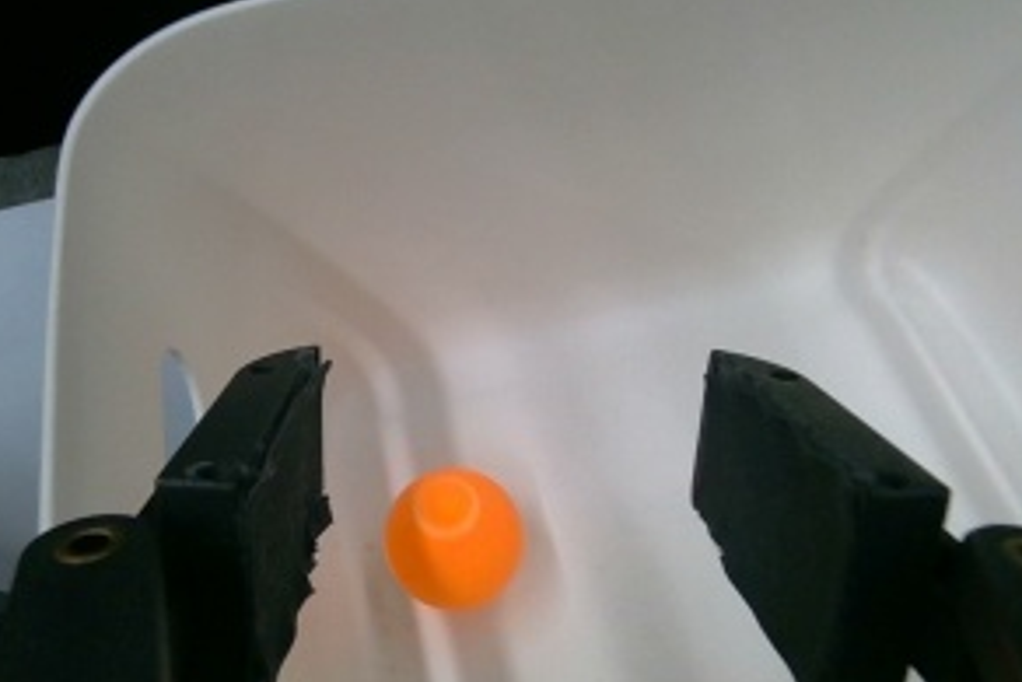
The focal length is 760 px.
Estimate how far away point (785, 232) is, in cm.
26.4
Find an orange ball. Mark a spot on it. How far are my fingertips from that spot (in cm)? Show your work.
Where the fingertips would meet: at (496, 390), depth ~ 11.2 cm
Orange ball: at (449, 540), depth ~ 21.6 cm
Forward = object depth - fingertip depth = 21.6 - 11.2 = 10.4 cm
Right of the fingertips ~ -0.5 cm
Down from the fingertips ~ 4.9 cm
Straight-line distance = sqrt(forward**2 + right**2 + down**2) = sqrt(10.4**2 + (-0.5)**2 + 4.9**2) = 11.5 cm
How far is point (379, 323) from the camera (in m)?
0.256
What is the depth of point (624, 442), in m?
0.257
